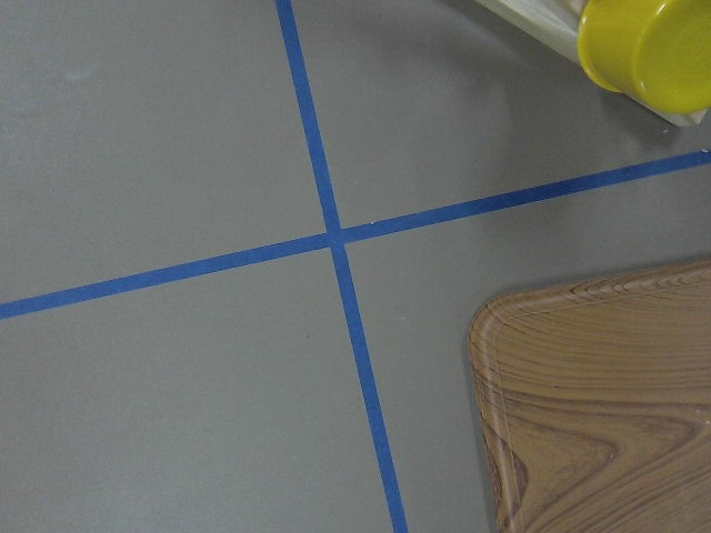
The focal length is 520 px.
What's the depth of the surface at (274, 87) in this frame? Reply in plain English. The depth is 34.7 centimeters.
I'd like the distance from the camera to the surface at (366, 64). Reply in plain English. The surface at (366, 64) sits about 34.8 centimeters away.
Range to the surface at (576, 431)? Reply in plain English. 35.0 centimeters or so.
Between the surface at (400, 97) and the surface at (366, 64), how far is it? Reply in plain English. It comes to 3.2 centimeters.
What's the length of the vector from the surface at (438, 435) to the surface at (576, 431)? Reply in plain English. Close to 9.3 centimeters.
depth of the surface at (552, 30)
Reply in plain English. 32.2 centimeters or so.
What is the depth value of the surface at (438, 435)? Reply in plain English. The camera is 36.3 centimeters from the surface at (438, 435).
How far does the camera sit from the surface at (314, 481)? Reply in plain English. 36.2 centimeters, roughly.
